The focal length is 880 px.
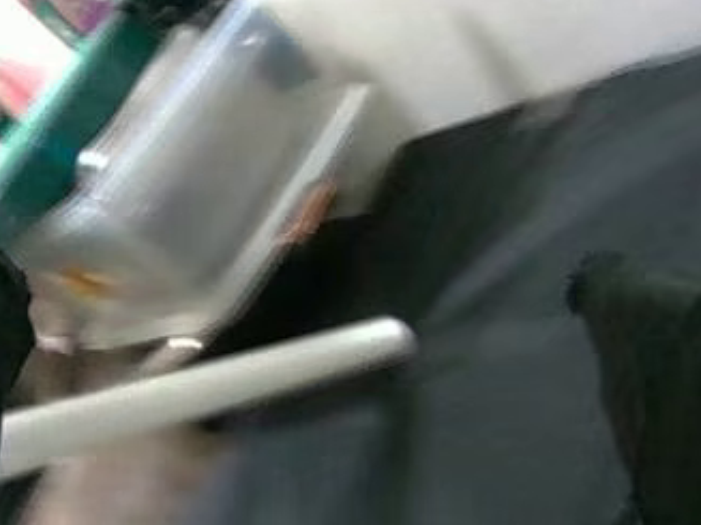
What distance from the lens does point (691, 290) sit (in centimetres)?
9.7

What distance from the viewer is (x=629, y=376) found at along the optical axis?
99 millimetres

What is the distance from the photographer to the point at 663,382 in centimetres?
9.2

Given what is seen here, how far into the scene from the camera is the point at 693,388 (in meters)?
0.087

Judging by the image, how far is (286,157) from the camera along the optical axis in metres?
0.827

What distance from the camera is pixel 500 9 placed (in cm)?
81.4

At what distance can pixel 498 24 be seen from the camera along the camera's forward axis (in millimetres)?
832

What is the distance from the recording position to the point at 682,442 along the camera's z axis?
0.088 meters
